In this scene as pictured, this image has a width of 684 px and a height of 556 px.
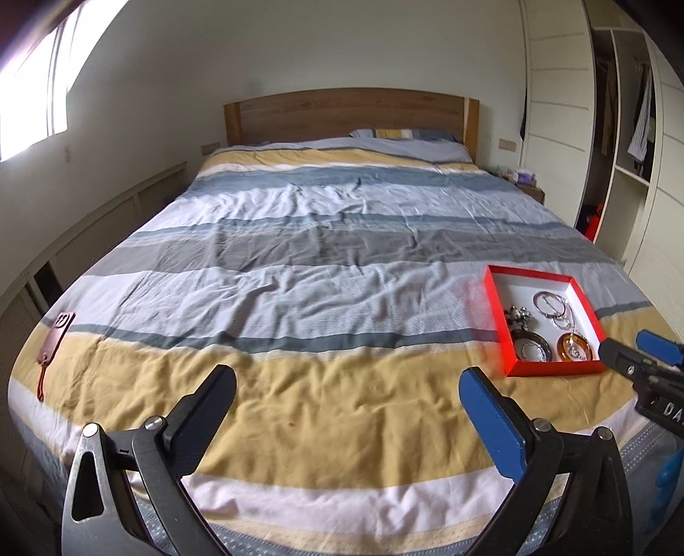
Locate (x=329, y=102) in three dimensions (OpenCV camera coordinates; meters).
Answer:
(-0.126, -1.305, 1.471)

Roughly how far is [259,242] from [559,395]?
2.100ft

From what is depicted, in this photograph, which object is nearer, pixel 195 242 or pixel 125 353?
pixel 125 353

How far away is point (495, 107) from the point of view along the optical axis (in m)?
1.439

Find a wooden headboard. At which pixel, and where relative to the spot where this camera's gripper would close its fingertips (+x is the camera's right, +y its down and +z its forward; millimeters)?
[350,110], offset (21, -1281, 1377)

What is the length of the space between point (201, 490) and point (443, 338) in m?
0.347

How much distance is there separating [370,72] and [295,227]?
1.565 meters

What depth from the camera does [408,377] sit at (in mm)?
292

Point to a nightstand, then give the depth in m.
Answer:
[536, 193], 1.486 m

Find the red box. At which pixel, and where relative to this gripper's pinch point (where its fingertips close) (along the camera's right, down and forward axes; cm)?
(498, 325), offset (22.4, 1.5, 21.2)

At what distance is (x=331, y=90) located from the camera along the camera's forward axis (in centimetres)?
142.1

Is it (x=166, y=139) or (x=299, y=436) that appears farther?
(x=166, y=139)

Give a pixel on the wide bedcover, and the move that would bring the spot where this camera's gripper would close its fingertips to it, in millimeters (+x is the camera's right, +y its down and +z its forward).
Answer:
[320, 256], offset (-54, -104, 387)

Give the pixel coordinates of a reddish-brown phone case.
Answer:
[56, 338]

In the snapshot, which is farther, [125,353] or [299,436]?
[125,353]

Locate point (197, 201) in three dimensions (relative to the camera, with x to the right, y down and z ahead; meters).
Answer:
(-0.614, -0.368, 0.909)

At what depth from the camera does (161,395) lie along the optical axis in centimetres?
26.0

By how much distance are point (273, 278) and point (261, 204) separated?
0.460m

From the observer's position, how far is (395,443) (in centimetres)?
22.3

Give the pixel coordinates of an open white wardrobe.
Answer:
(620, 170)

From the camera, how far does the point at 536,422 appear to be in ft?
0.204

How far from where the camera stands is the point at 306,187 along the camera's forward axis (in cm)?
95.1

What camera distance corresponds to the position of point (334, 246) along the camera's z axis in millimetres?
550
